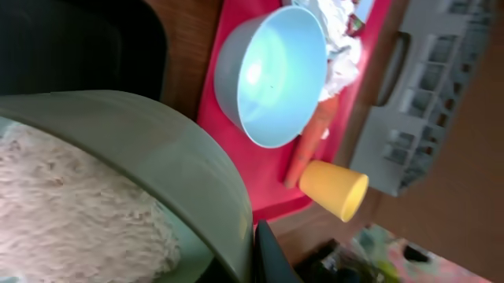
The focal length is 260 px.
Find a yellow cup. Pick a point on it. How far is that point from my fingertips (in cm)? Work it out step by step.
Where the fingertips would meet: pixel (249, 232), depth ~ 9.5 cm
Yellow cup: pixel (335, 185), depth ~ 35.3 cm
Ahead = object depth - fingertip depth = 35.3 - 9.5 = 25.8 cm
Right of the fingertips ~ 11.5 cm
Down from the fingertips ~ 2.6 cm
Straight-line distance = sqrt(ahead**2 + right**2 + down**2) = sqrt(25.8**2 + 11.5**2 + 2.6**2) = 28.4 cm
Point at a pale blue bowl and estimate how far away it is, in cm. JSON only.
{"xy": [272, 61], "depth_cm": 26.0}
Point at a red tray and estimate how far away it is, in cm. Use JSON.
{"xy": [261, 162], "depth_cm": 31.5}
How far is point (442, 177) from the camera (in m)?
0.822
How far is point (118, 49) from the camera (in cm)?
15.8
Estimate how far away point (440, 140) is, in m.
0.810
